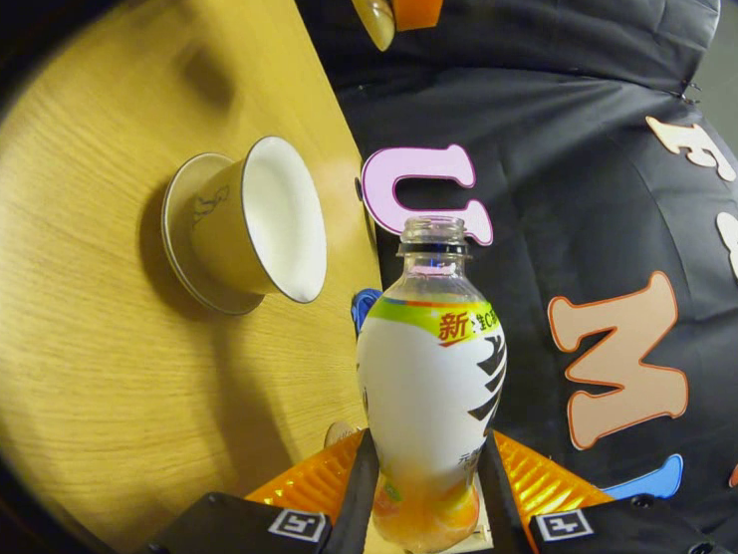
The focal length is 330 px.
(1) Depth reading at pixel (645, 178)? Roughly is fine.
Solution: 60 centimeters
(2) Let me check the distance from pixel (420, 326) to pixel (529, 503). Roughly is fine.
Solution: 9 centimeters
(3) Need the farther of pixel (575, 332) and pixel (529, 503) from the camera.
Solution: Pixel (575, 332)
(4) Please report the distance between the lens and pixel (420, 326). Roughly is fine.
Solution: 11 centimeters
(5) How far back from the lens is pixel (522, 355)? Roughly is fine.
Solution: 61 centimeters
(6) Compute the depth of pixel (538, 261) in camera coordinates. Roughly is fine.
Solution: 66 centimeters
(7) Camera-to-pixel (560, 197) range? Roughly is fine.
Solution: 69 centimeters
